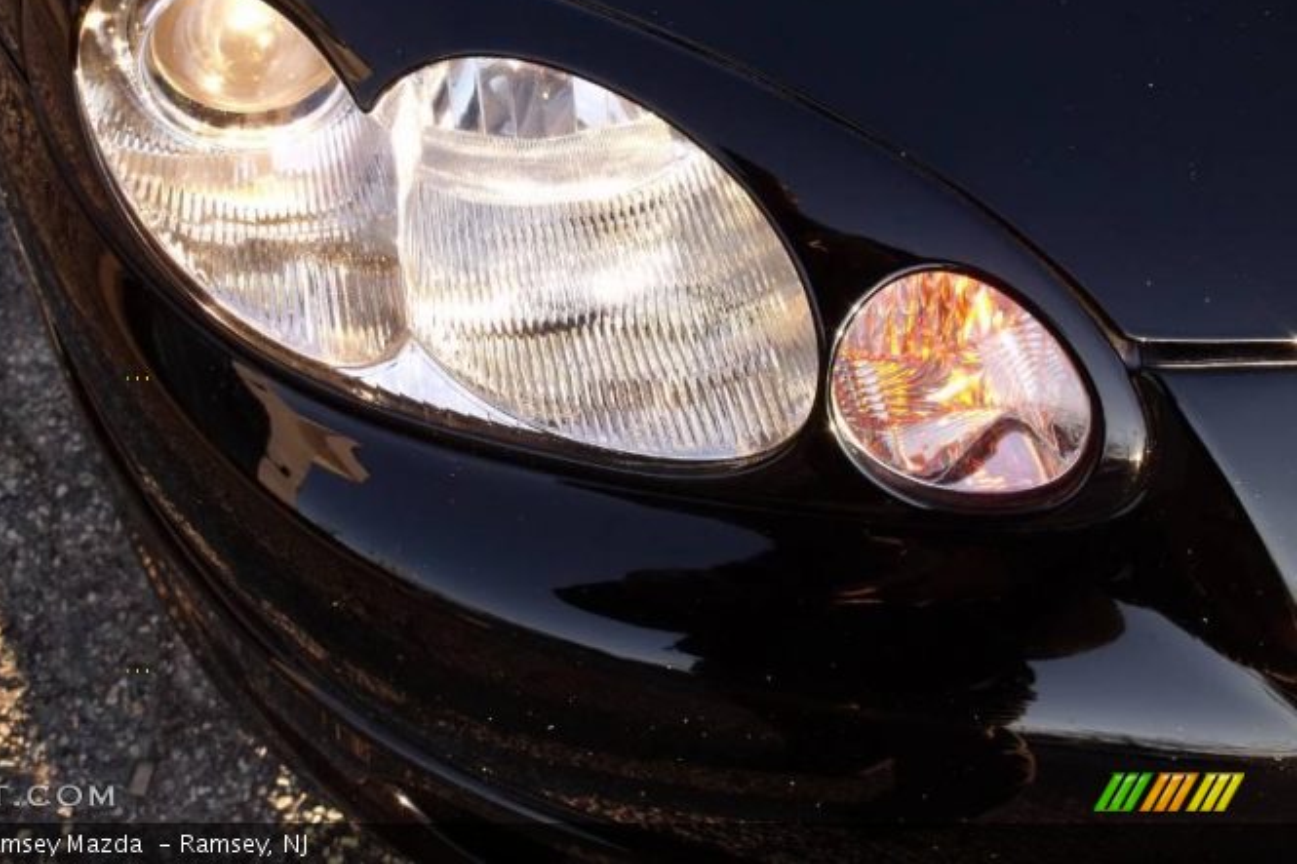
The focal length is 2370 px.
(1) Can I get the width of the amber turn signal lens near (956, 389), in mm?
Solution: 97 millimetres
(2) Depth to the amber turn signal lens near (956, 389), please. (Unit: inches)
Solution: 34 inches
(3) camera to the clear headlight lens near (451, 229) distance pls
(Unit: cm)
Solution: 90 centimetres
